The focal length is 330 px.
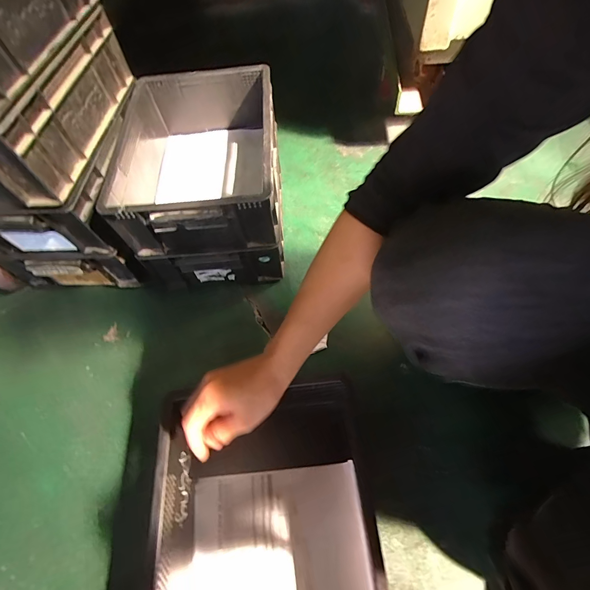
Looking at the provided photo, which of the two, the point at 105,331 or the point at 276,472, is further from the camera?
the point at 105,331

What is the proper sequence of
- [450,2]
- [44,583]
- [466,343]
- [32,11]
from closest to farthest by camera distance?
[466,343] < [32,11] < [44,583] < [450,2]

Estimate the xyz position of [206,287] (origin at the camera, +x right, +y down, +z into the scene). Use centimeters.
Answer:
(-17.3, -1.5, 63.6)

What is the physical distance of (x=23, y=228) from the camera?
19.44 inches

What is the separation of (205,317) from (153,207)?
8.98 inches

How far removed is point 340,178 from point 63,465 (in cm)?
75.7

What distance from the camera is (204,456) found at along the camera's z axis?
339 mm

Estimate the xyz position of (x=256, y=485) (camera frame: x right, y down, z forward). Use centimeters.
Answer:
(-5.6, 27.7, 47.3)

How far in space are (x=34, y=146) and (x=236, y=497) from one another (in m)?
0.536

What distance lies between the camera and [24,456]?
535 mm

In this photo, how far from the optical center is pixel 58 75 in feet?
1.447

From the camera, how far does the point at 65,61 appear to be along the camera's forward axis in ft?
1.458

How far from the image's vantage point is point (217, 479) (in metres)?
0.475

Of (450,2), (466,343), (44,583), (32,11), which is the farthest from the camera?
(450,2)

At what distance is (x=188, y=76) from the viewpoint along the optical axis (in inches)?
23.26

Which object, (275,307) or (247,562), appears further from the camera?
(275,307)

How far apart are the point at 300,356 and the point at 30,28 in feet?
1.647

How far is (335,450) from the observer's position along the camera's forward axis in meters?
0.488

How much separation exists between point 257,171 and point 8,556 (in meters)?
0.724

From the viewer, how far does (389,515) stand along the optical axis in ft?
1.446

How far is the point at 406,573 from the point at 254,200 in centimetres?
52.1

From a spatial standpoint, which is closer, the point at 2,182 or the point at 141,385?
the point at 2,182

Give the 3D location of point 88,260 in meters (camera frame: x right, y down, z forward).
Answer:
(-0.357, -0.059, 0.561)
